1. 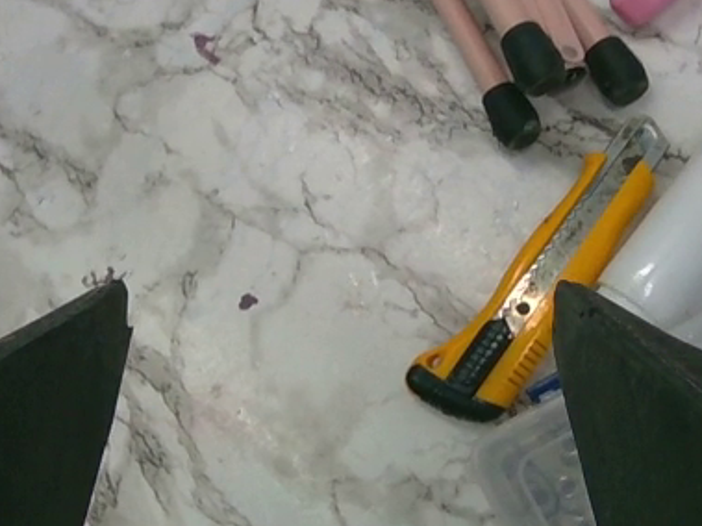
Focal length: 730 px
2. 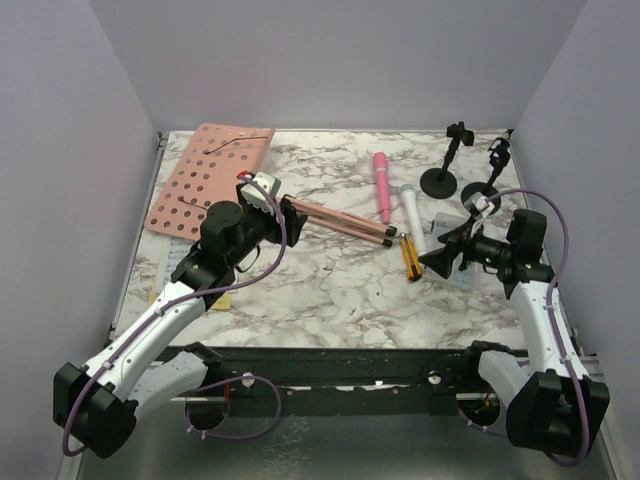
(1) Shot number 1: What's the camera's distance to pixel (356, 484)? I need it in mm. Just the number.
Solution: 301
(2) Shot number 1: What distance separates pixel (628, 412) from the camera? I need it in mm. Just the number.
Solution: 106
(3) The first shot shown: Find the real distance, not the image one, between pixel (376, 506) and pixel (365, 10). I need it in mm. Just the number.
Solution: 235
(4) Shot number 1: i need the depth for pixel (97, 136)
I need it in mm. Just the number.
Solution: 395
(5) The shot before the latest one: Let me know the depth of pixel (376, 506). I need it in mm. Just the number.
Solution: 296
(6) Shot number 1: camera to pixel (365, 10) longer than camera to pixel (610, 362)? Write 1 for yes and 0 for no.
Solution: 1
